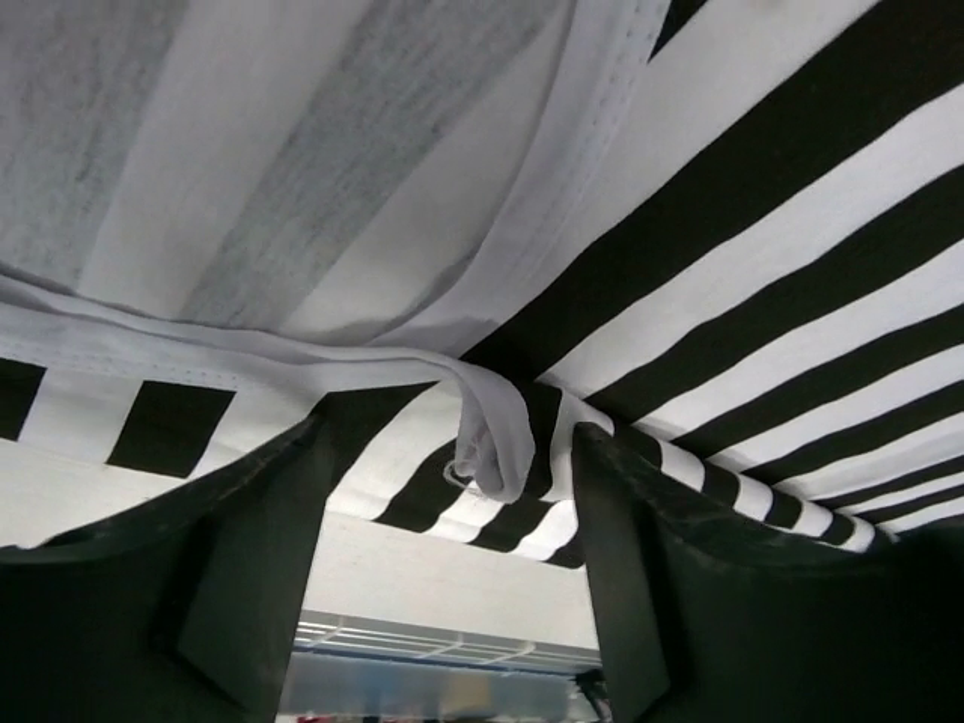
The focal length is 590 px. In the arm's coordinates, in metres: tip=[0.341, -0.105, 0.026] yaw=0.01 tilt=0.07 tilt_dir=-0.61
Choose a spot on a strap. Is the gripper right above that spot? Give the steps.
Strap: at (490, 437)
Where the gripper would land: (449, 433)
Error right in the picture ≈ 0.009 m
Error up in the picture ≈ 0.012 m
Picture right, in the arm's axes = (cos(yaw), sin(yaw)) = (cos(0.01), sin(0.01)) = (1.000, 0.010)
Picture up, in the arm's axes = (-sin(yaw), cos(yaw)) = (-0.010, 1.000)
Move = error right × picture right + error up × picture up = 0.009 × (1.000, 0.010) + 0.012 × (-0.010, 1.000) = (0.009, 0.012) m
New position = tip + move = (0.341, -0.105) + (0.009, 0.012) = (0.350, -0.093) m
Length of the move = √(0.009² + 0.012²) = 0.015 m
Lined up (within 0.02 m)? 0.015 < 0.02, so yes
